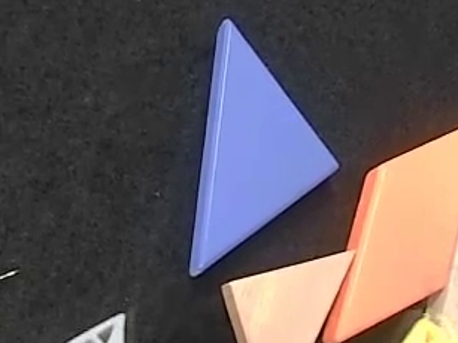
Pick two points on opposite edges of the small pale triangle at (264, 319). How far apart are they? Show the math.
Actual size ≈ 2.3 cm
Edge pixels: (224, 302), (312, 341)
Size in the image = √((312 - 224)² + (341 - 302)²) = 96 px
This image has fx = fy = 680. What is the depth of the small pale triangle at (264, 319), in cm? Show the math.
Depth = focal length · actual size / size in the image = 680 · 2.3 / 96 = 16.3 cm
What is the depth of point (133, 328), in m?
0.158
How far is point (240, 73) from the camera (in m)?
0.168
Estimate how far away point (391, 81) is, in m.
0.188
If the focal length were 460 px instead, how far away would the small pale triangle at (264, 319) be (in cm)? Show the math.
Depth = focal length · actual size / size in the image = 460 · 2.3 / 96 = 11.0 cm
